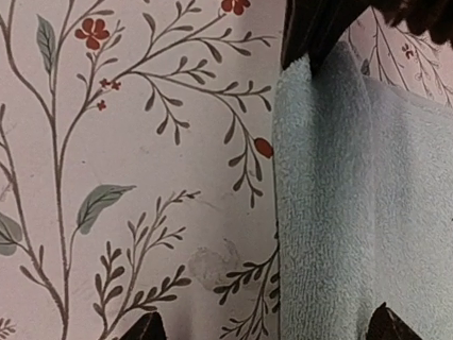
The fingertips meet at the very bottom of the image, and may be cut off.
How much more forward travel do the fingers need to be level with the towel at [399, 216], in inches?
In the pointing direction, the distance still to close between the jaws and the towel at [399, 216] is 3.7 inches.
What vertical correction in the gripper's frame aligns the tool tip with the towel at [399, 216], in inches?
The up/down offset of the towel at [399, 216] from the tool axis, in the gripper's own frame, is 1.2 inches down.
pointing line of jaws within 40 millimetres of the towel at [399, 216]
No.
